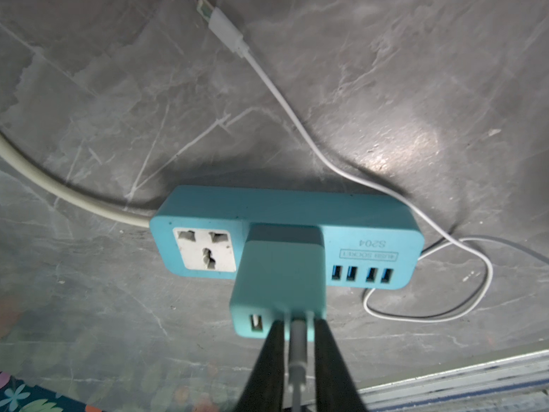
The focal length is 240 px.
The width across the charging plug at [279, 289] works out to 3.8 cm.
